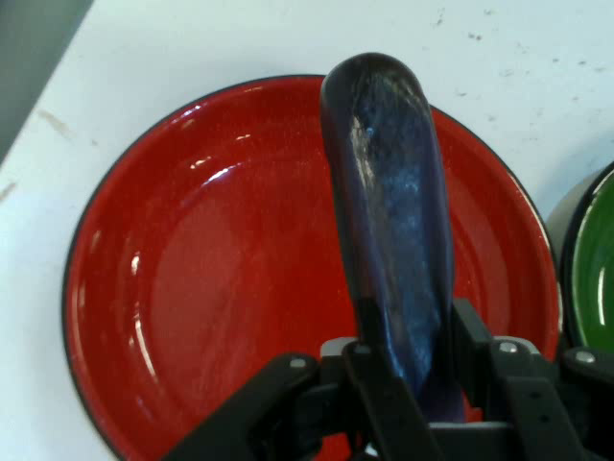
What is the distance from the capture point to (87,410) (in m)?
0.259

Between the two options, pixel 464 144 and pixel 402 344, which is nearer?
pixel 402 344

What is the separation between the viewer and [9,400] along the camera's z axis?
0.959 ft

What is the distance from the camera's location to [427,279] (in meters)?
0.171

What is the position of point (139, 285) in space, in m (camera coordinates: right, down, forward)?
(-0.089, 0.030, 0.310)

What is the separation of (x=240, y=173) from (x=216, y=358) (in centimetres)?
10.8

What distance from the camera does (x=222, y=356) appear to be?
0.299 metres

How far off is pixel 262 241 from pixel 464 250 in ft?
0.370

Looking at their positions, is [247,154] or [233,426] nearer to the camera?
[233,426]

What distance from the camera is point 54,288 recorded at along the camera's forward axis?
1.035 ft

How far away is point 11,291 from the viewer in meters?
0.315

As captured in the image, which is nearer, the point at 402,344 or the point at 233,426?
the point at 233,426

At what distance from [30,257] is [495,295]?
0.829 ft

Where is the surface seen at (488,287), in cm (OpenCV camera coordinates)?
(9.7, 3.1, 31.1)

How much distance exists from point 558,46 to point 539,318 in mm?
201

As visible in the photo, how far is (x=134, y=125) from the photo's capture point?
1.171 ft

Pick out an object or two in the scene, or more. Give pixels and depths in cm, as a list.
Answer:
- eggplant (392, 231): 16.9 cm
- red plate (211, 288): 31.4 cm

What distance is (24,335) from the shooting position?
305 millimetres
